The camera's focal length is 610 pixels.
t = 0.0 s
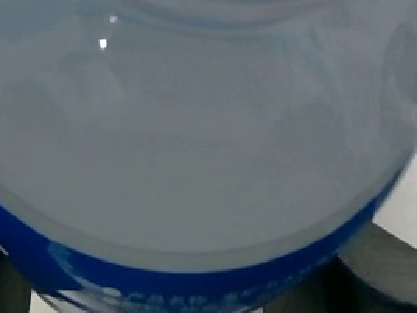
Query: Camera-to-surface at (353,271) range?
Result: Estimated at 7.6 cm.
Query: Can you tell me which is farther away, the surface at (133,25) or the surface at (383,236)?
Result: It's the surface at (383,236).
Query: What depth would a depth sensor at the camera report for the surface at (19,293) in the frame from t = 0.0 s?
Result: About 11.6 cm from the camera.
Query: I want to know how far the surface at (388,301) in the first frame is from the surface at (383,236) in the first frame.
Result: My estimate is 3.9 cm.
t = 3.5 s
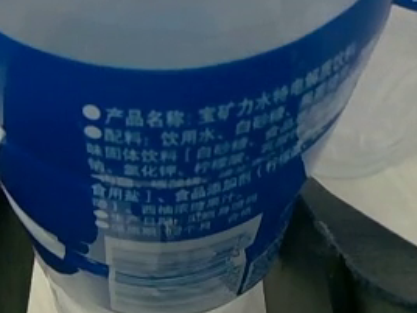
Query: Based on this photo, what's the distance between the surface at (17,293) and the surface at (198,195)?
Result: Roughly 5.7 cm.
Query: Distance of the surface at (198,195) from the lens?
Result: Around 7.8 cm.
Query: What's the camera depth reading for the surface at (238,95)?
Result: Around 6.5 cm.
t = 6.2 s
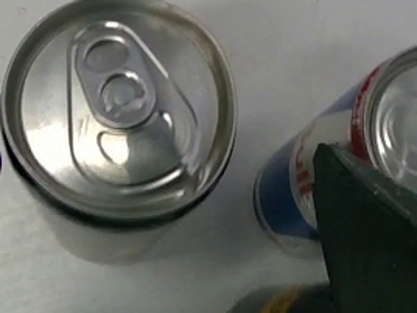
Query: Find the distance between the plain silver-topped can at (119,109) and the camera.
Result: 13.6 cm or so.
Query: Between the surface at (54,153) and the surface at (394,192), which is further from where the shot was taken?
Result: The surface at (54,153), by depth.
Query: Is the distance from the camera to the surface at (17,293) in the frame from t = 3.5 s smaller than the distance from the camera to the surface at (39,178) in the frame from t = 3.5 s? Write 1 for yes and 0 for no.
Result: 0
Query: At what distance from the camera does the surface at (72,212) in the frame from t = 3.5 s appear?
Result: 8.3 cm from the camera.
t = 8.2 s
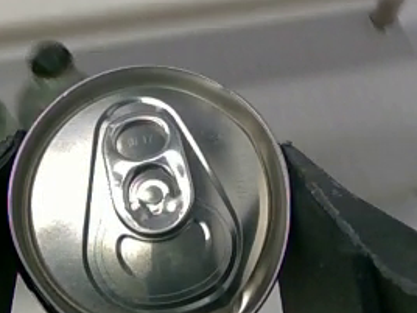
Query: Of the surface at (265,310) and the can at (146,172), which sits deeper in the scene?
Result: The surface at (265,310).
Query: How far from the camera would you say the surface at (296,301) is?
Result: I'd estimate 12.8 cm.
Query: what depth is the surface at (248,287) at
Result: The depth is 11.7 cm.
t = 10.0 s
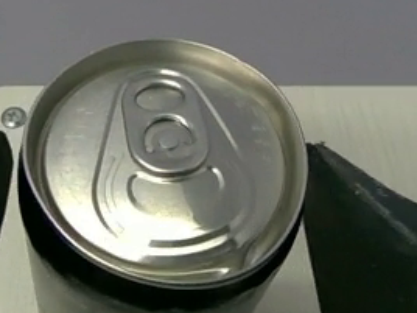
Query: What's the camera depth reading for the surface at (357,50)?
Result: Maybe 49.3 cm.
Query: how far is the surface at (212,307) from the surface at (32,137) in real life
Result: About 4.4 cm apart.
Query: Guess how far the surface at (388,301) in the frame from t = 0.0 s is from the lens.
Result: 5.7 cm from the camera.
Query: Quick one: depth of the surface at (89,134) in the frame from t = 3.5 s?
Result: Close to 6.7 cm.
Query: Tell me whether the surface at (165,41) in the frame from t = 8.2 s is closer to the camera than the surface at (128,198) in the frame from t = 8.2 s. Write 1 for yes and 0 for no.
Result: 0
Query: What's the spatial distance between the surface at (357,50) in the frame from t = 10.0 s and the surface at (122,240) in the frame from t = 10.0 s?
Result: They're about 42.6 cm apart.
